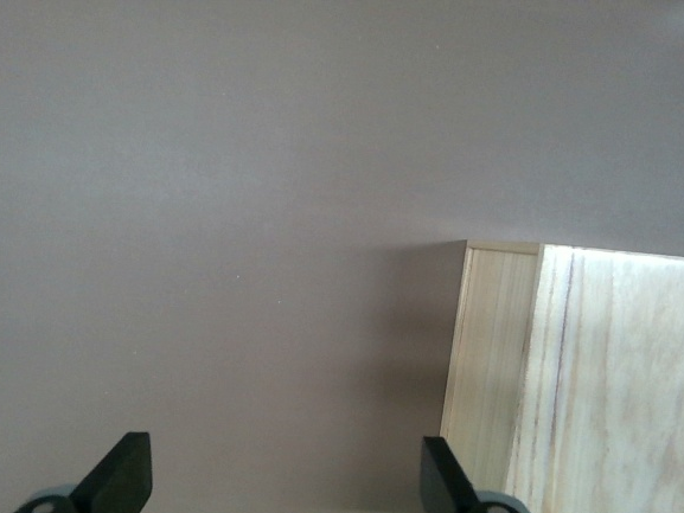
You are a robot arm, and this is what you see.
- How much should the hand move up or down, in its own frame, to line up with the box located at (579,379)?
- 4.7 cm down
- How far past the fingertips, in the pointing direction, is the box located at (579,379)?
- about 26.8 cm
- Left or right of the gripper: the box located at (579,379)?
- right
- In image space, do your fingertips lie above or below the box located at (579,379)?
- below
